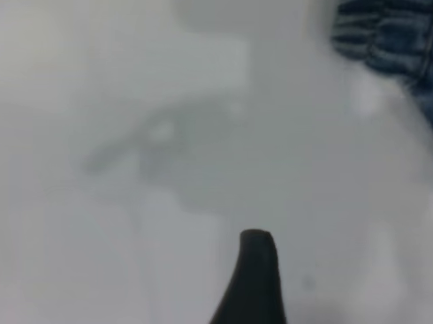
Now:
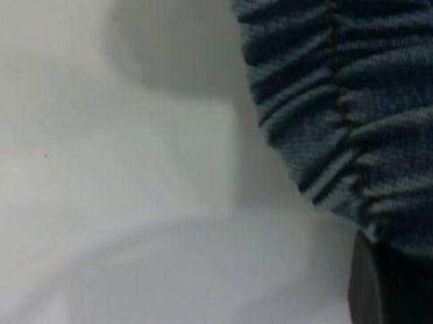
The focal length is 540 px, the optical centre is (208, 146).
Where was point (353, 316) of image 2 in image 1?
on the gripper
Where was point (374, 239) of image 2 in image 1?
on the gripper
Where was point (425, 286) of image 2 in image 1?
on the gripper
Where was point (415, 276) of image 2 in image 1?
on the gripper
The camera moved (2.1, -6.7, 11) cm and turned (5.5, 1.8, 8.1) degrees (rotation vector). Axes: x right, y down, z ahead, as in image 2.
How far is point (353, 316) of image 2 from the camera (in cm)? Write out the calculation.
In image 1: it moves with the camera, so can't triangulate
Depth by eye ~ 12.7 cm
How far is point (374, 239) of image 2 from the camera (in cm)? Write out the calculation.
In image 1: it moves with the camera, so can't triangulate
Depth by eye ~ 11.8 cm
